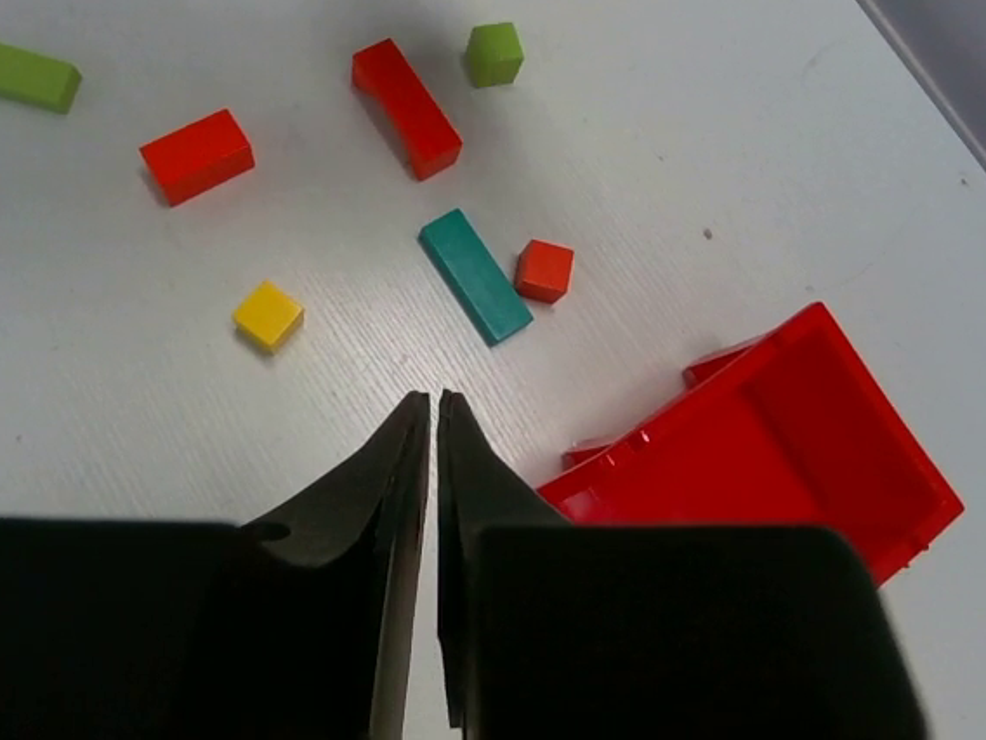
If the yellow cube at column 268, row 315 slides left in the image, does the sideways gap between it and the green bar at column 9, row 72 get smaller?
yes
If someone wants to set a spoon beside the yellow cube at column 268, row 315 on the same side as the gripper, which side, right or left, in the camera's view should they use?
right
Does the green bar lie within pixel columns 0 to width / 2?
yes
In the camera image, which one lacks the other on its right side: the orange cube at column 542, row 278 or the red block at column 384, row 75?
the orange cube
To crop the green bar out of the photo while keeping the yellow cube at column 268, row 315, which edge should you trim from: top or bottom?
top
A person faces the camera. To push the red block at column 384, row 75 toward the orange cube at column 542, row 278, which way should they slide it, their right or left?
left
